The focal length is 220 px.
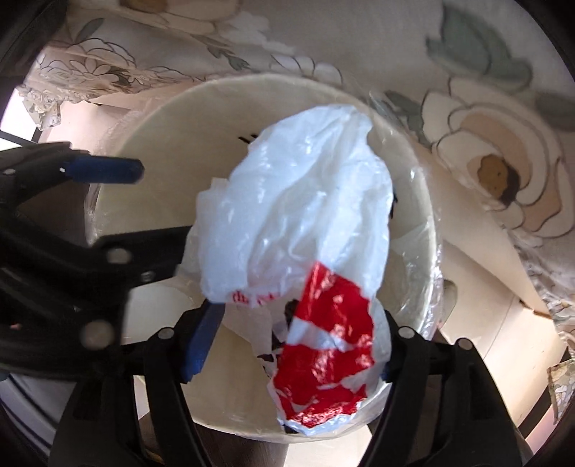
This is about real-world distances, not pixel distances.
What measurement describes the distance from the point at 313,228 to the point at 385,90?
0.078 m

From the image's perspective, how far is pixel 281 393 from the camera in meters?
0.065

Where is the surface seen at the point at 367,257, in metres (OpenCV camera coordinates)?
(0.028, 0.008, 0.071)

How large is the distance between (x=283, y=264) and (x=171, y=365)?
0.055 metres

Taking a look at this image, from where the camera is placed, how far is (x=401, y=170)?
0.104 m

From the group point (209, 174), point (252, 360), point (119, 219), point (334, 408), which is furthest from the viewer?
point (209, 174)

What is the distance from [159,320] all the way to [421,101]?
0.804 ft

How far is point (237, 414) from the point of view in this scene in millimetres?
117

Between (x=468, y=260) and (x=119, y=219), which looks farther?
(x=468, y=260)

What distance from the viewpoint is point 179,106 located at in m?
0.135

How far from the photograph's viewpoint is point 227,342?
7.69 inches

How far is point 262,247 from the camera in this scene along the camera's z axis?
76mm

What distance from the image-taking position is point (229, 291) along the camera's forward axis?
0.080 m

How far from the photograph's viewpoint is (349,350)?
0.066 m

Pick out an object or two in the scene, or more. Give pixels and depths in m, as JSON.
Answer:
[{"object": "tub", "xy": [161, 136], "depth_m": 0.151}]

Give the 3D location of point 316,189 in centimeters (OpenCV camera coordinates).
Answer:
(1.1, -1.6, 7.6)

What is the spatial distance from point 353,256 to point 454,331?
0.438 m

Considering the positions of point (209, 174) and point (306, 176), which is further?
point (209, 174)
